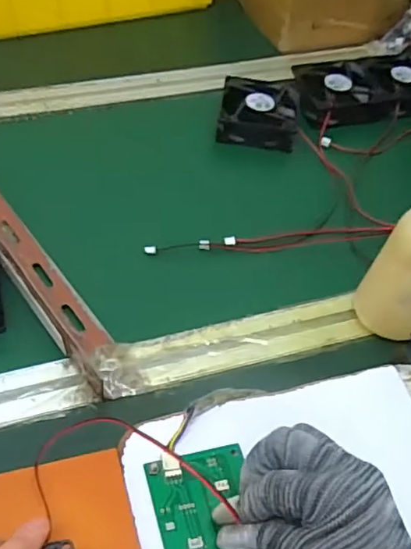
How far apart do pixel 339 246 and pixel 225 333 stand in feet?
0.49

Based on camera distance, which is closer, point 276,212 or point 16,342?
point 16,342

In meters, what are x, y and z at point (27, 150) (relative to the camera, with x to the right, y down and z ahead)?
(-0.174, -0.114, 0.574)

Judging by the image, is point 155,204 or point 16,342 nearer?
point 16,342

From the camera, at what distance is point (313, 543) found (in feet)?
0.90

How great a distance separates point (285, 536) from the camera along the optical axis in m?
0.29

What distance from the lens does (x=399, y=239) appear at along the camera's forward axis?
1.382 ft

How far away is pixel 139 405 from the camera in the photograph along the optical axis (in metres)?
0.40

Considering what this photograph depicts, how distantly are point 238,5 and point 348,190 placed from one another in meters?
0.32

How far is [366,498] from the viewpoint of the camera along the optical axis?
0.27 m

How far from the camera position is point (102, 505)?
32.4cm

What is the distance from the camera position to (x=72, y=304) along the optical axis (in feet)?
1.47

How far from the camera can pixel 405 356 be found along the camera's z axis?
451mm

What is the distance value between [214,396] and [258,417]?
1.33 inches

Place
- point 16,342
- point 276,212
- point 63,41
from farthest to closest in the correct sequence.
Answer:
point 63,41, point 276,212, point 16,342

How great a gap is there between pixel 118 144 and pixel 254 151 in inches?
5.41

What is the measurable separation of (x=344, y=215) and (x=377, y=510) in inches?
13.70

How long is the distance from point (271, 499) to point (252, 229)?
30.5cm

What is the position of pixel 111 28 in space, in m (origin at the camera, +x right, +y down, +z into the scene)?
(-0.115, -0.283, 0.746)

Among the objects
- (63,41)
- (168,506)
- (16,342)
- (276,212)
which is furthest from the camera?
(63,41)

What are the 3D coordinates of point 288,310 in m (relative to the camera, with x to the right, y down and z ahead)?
(0.066, 0.032, 0.468)

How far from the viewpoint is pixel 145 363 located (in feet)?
1.37
